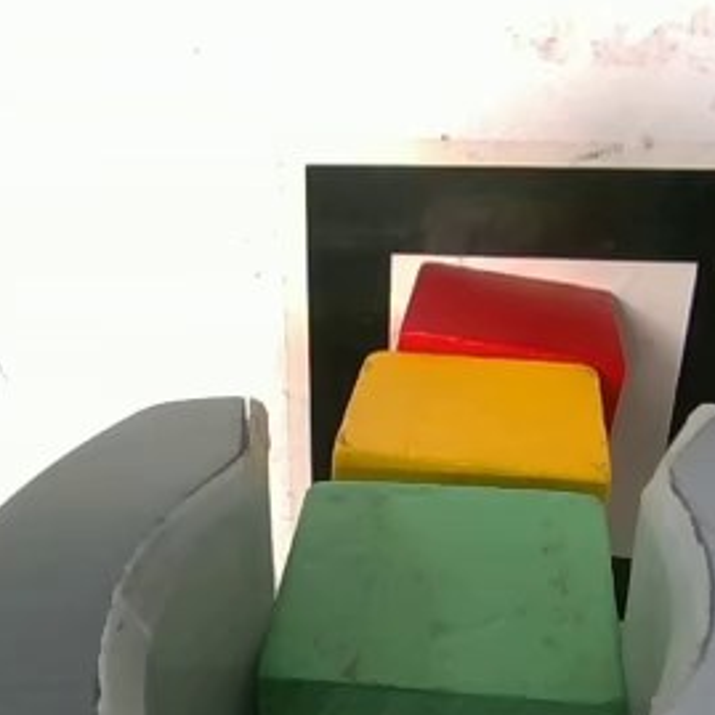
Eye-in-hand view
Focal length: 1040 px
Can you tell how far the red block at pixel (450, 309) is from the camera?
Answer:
Roughly 196 millimeters.
